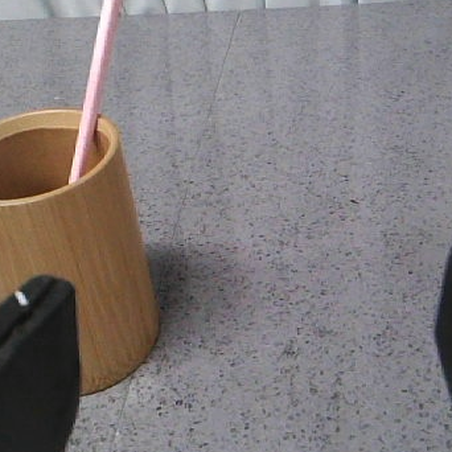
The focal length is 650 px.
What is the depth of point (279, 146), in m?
0.524
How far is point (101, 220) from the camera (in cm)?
29.8
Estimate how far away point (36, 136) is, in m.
0.343
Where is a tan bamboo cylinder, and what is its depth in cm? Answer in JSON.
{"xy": [31, 224], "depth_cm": 28.1}
